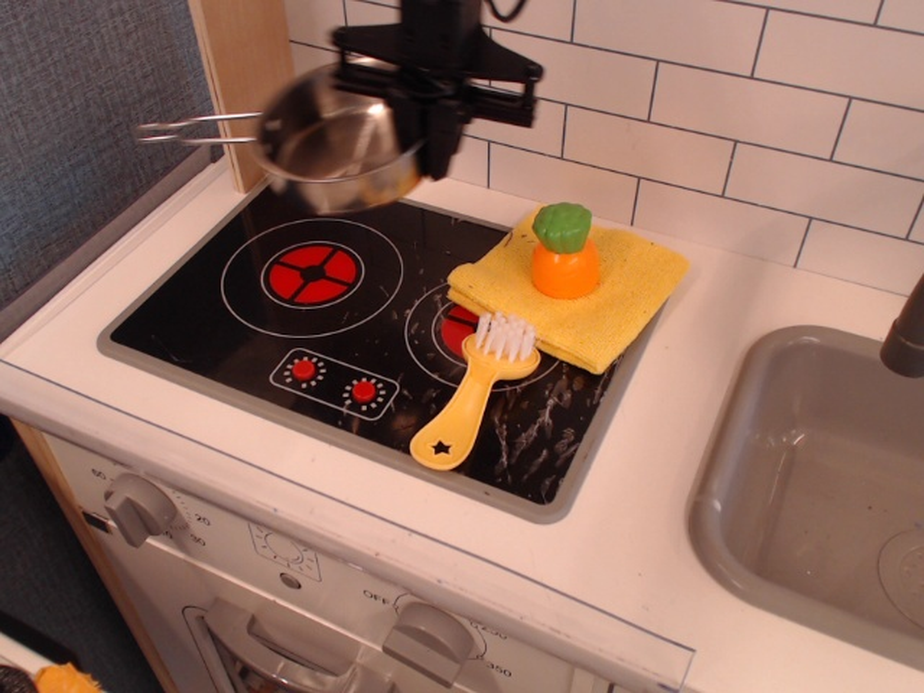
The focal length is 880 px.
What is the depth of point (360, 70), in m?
0.43
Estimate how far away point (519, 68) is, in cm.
40.9
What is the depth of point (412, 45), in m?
0.40
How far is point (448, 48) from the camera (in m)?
0.40
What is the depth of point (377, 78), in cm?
42.9
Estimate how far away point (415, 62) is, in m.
0.41
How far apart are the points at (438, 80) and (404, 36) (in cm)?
3.6
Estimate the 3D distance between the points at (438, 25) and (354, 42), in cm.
4.9
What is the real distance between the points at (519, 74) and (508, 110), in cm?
2.0
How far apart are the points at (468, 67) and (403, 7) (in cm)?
4.1
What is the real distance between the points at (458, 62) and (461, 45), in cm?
0.8
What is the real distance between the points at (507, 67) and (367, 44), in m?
0.07
